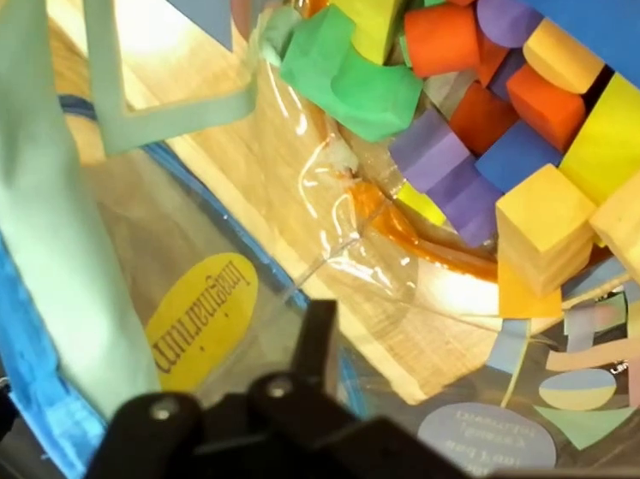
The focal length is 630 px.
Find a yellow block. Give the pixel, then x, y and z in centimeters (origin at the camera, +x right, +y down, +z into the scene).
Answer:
(619, 138), at (14.4, -4.9, 28.9)

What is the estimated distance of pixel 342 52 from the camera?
1.195ft

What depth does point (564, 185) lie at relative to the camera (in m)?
0.305

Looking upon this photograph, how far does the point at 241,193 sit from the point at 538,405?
27.2cm

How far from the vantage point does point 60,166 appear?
237mm

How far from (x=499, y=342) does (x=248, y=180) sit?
0.726 feet

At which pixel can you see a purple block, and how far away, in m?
(439, 162), 0.348 m

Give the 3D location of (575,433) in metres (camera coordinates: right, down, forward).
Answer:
(0.112, 0.085, 0.263)

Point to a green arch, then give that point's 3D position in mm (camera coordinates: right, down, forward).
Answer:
(362, 94), at (26, -86, 376)

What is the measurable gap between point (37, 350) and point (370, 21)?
23.8cm

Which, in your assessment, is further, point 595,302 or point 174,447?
point 595,302

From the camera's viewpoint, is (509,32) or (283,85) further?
(283,85)

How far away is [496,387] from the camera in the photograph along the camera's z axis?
307mm

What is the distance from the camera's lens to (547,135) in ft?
1.061

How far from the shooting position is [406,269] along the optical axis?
45.2cm

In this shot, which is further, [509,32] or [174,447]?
[509,32]

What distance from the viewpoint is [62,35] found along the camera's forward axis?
23.0cm

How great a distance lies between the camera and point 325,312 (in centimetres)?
14.7

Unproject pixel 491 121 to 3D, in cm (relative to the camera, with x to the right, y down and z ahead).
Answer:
(10.5, -7.3, 37.8)

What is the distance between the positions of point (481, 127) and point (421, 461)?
0.325 m
